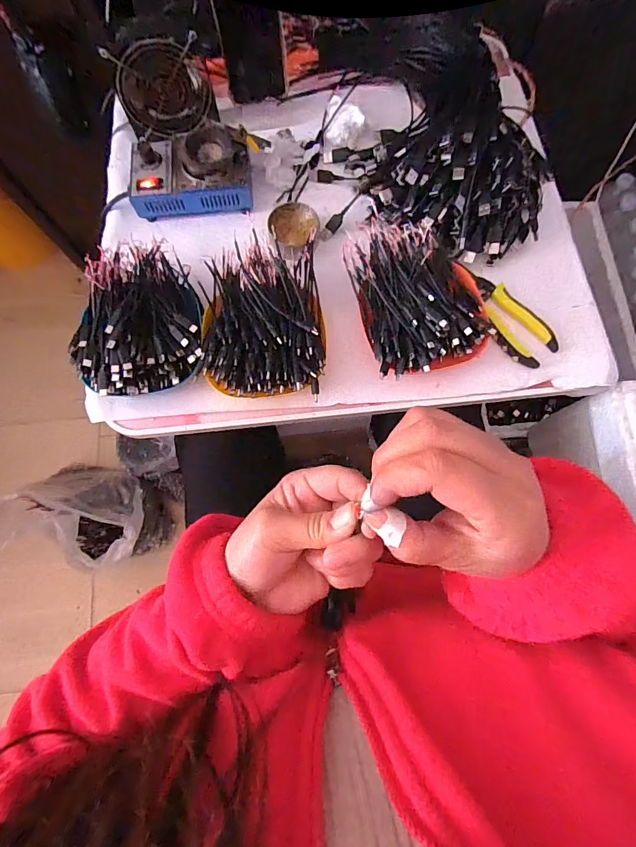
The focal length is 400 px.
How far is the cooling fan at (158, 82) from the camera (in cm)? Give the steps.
Edges: (143, 37), (182, 135)
True size ≈ 13.7 cm
Apparent size = √((182 − 143)² + (135 − 37)²) = 105 px
Depth = focal length × true size ÷ apparent size = 400 × 13.7 ÷ 105 = 52.2 cm
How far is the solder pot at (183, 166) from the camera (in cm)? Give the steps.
Edges: (130, 171), (251, 171)
True size ≈ 15.5 cm
Apparent size = 251 − 130 = 121 px
Depth = focal length × true size ÷ apparent size = 400 × 15.5 ÷ 121 = 51.2 cm
